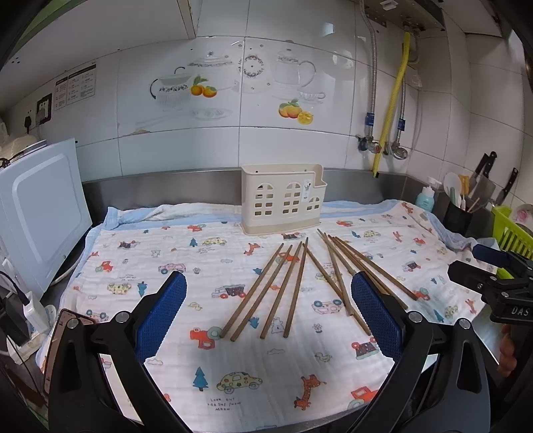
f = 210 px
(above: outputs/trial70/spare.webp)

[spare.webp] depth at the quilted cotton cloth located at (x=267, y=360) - 8.1 inches.
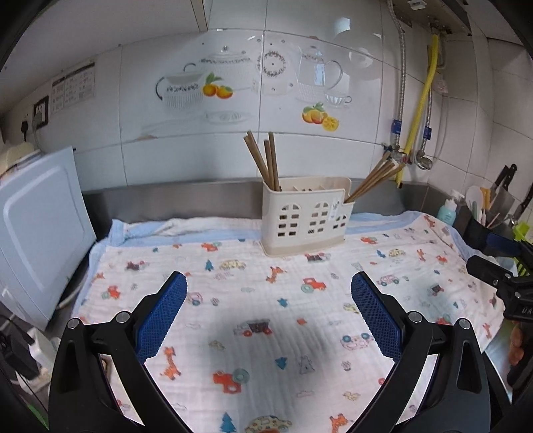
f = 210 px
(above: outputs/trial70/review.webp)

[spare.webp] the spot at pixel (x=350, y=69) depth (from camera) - 18.1 inches.
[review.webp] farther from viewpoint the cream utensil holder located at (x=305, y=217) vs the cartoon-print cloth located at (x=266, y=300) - The cream utensil holder.
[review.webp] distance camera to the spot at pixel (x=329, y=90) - 16.2 inches.
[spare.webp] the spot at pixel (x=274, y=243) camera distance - 16.9 inches.
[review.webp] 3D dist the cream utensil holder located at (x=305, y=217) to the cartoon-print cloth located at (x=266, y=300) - 6.5 inches.
